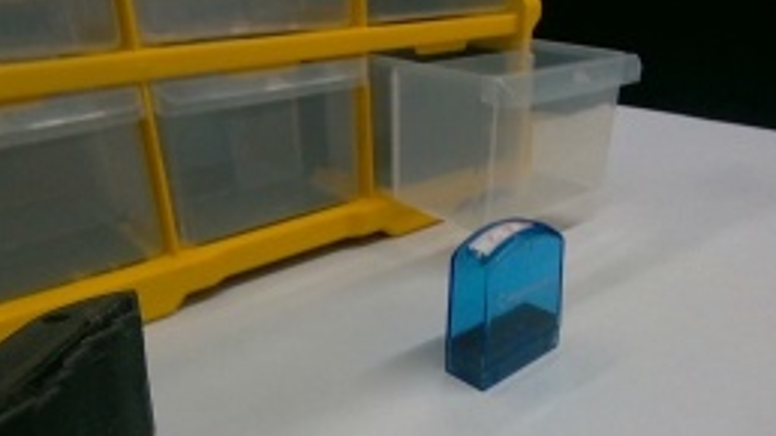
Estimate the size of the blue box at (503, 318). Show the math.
Actual size ≈ 6.4 cm
Opposite edges: (500, 381), (509, 222)
Size in the image = sqrt((509 - 500)^2 + (381 - 222)^2) = 159 px
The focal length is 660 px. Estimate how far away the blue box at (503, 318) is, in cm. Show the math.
Distance = focal length * actual size / size in the image = 660 * 6.4 / 159 = 26.6 cm
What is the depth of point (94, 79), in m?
0.268
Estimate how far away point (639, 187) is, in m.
0.481
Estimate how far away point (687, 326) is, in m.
0.303
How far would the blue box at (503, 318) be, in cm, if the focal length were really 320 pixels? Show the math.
Distance = focal length * actual size / size in the image = 320 * 6.4 / 159 = 12.9 cm
